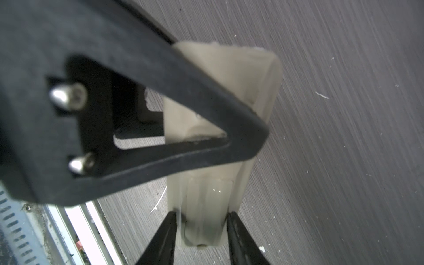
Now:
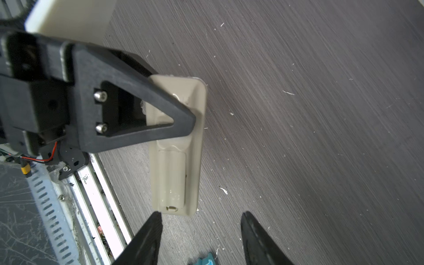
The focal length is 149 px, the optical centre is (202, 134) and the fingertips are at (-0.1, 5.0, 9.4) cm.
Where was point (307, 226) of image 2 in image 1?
[320, 251]
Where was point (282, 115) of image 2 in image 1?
[311, 123]
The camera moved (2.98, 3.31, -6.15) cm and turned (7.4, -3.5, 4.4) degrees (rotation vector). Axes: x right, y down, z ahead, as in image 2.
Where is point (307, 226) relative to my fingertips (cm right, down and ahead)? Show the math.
In image 1: (320, 251)
Lens distortion: small
With the camera's turn undone = (320, 251) rotated by (-7.4, 3.5, -4.4) degrees = (363, 282)
Disparity in x = 363 - 307 = 56 px
Pixels from centre = 363 - 202 = 161 px
Depth = (focal length * move right - pixels from centre * move ahead) / disparity = (149 * 2.98 - 161 * (-6.15)) / 56 = (444.02 - (-990.15)) / 56 = 1434.17 / 56 = 25.6 cm
Right of the camera: about 18.2 cm
Down from the camera: about 14.9 cm
Offset = (right, down, depth) - fingertips = (18.2, 14.9, 25.6) - (-0.1, 5.0, 9.4) = (18.3, 9.9, 16.2) cm
If I closed now, would that point be between the fingertips? no
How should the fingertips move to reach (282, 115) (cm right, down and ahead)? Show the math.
In image 1: (311, 123)
Lens distortion: small
With the camera's turn undone = (311, 123) rotated by (-7.4, 3.5, -4.4) degrees = (325, 133)
Disparity in x = 325 - 282 = 43 px
Pixels from centre = 325 - 202 = 123 px
Depth = (focal length * move right - pixels from centre * move ahead) / disparity = (149 * 2.98 - 123 * (-6.15)) / 43 = (444.02 - (-756.45)) / 43 = 1200.47 / 43 = 27.9 cm
Right of the camera: about 15.2 cm
Down from the camera: about -3.3 cm
Offset = (right, down, depth) - fingertips = (15.2, -3.3, 27.9) - (-0.1, 5.0, 9.4) = (15.3, -8.3, 18.5) cm
If I closed now, would that point be between the fingertips? no
